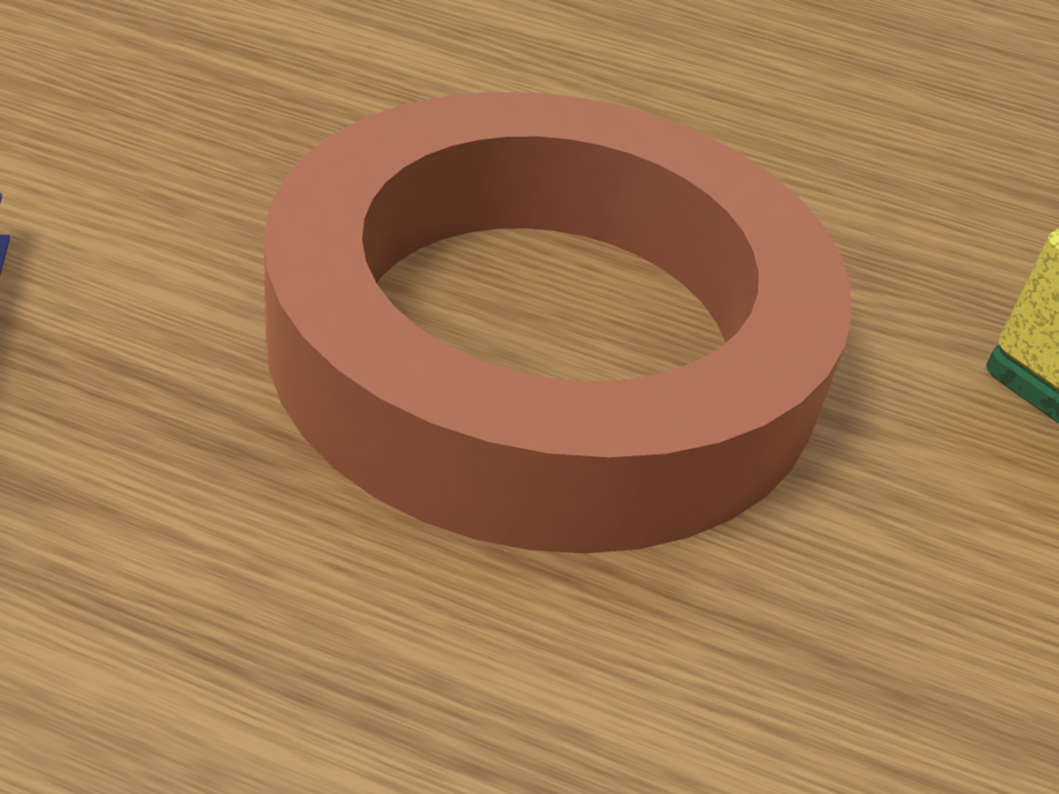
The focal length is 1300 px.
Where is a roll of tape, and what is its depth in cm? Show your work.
Position in the image: (528, 429)
Opposite edges: (263, 267), (832, 377)
Size in the image = √((832 − 263)² + (377 − 267)²) = 580 px
Real size ≈ 10.3 cm
Distance from the camera = focal length × real size ÷ size in the image = 1300 × 10.3 ÷ 580 = 23.1 cm
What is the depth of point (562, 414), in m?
0.214
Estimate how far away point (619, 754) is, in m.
0.197
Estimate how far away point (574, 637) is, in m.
0.211
